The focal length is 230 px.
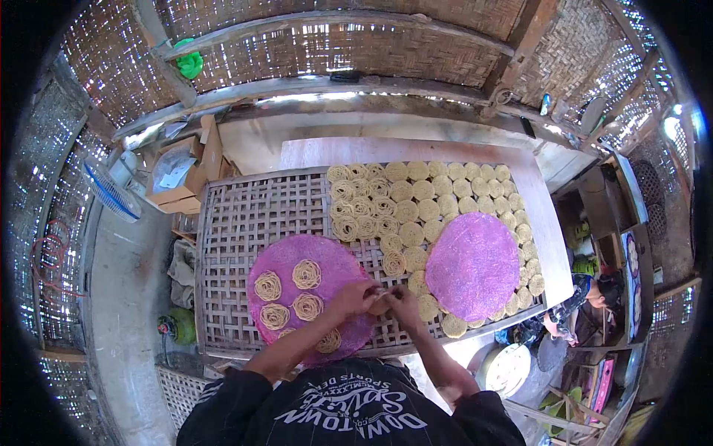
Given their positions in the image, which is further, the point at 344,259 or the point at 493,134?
the point at 493,134

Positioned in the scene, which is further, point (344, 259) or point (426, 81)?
point (426, 81)

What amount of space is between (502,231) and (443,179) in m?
0.280

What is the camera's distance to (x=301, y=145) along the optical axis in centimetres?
80.0

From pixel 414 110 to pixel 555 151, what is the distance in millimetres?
993

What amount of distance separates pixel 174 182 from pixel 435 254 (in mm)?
1054

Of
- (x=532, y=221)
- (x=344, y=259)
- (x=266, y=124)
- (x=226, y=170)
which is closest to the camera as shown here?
(x=344, y=259)

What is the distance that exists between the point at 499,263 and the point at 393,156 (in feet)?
1.715

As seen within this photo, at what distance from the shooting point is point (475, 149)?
2.739 ft

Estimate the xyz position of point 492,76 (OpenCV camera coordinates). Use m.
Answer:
(0.584, -0.621, 0.714)

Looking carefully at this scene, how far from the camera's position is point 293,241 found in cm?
62.3

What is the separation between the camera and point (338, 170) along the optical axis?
0.726 m

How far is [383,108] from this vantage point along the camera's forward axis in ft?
2.777

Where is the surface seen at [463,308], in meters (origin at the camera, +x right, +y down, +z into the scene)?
(0.310, 0.259, 0.584)

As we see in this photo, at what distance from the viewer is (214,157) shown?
748mm

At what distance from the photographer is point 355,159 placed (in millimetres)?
792

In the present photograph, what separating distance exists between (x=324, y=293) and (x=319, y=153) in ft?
1.591

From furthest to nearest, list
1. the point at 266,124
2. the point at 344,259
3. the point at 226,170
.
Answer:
the point at 226,170 → the point at 266,124 → the point at 344,259

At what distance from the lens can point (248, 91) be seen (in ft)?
2.204

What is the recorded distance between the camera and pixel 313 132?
0.896 m

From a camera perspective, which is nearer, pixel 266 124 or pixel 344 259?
pixel 344 259

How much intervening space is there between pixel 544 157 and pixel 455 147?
72.5cm

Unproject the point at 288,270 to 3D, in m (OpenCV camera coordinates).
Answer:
(-0.188, 0.137, 0.585)
